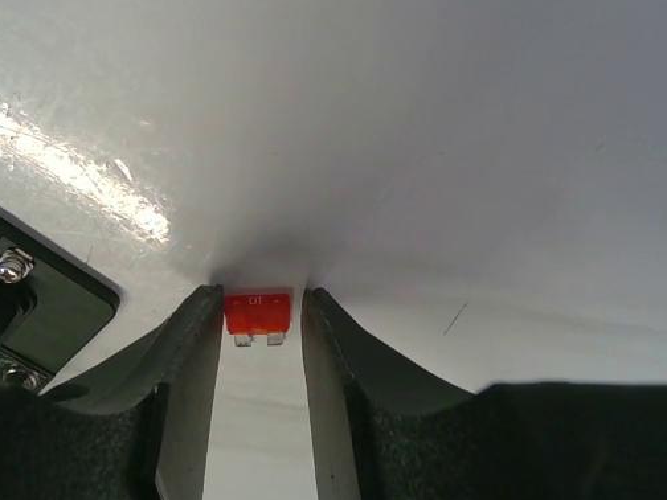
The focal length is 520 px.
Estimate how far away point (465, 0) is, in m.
0.111
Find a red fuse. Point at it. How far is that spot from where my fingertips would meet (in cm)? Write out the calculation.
Where the fingertips would meet: pixel (251, 296), depth ≈ 14.9 cm
Red fuse: pixel (254, 312), depth ≈ 15.0 cm
Ahead = object depth - fingertip depth = 15.0 - 14.9 = 0.1 cm
Right of the fingertips ≈ 0.1 cm
Down from the fingertips ≈ 0.5 cm
Distance = √(ahead² + right² + down²) = √(0.1² + 0.1² + 0.5²) = 0.5 cm
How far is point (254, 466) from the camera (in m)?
0.193
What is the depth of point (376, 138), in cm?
12.7
